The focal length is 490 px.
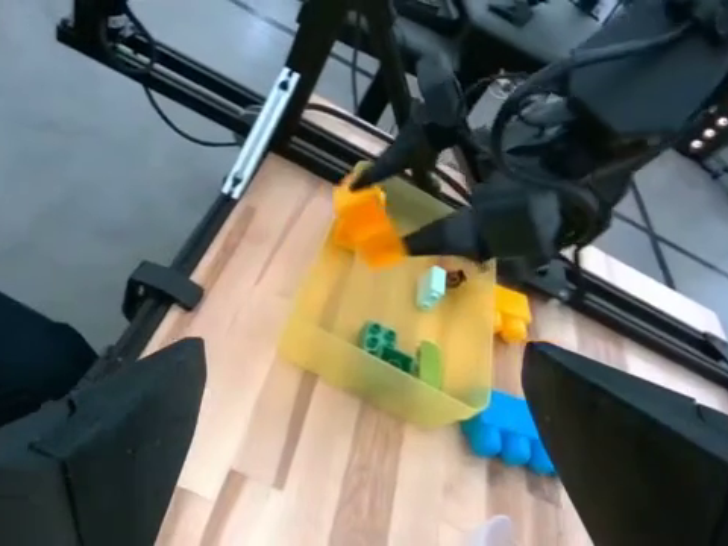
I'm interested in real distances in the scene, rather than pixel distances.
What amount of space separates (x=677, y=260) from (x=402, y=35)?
9.897 feet

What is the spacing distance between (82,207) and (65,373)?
3.385 ft

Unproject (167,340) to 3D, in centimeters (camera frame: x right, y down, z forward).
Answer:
(-16.1, 5.5, 39.1)

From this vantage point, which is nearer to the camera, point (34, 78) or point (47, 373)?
point (47, 373)

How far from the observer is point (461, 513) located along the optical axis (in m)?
0.423

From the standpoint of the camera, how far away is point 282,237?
0.525 metres

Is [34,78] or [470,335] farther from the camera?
[34,78]

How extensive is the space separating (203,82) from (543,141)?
453 mm

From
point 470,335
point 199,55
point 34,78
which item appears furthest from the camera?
point 199,55

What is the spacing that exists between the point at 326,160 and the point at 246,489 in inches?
16.01

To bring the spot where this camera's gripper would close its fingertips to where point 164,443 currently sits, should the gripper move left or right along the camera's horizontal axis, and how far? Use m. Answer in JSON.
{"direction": "left", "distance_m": 0.035}

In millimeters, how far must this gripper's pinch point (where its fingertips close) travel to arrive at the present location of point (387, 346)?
358

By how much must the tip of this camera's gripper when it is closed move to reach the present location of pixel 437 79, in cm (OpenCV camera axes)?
(4.5, -14.1, 20.6)

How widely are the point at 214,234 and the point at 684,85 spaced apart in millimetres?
387

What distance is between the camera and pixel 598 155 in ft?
1.071

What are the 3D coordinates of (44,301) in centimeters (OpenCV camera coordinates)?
(-82.9, 7.3, 120.7)

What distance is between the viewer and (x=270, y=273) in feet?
1.596

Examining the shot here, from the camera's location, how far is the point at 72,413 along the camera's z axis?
6.6cm

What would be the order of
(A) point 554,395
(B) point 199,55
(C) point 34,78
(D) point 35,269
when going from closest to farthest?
1. (A) point 554,395
2. (D) point 35,269
3. (C) point 34,78
4. (B) point 199,55

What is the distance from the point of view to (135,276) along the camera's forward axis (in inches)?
15.96

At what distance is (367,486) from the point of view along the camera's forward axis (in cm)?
39.7

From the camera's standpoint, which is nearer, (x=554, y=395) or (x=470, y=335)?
(x=554, y=395)

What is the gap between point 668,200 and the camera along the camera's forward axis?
150.10 inches

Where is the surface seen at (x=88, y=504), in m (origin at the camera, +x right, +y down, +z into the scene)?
(-0.036, 0.030, 0.061)

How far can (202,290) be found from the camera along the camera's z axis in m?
0.429

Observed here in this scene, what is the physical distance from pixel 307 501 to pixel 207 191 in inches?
59.46

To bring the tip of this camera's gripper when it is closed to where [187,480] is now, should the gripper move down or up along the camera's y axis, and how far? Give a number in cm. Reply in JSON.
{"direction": "down", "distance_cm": 12.6}
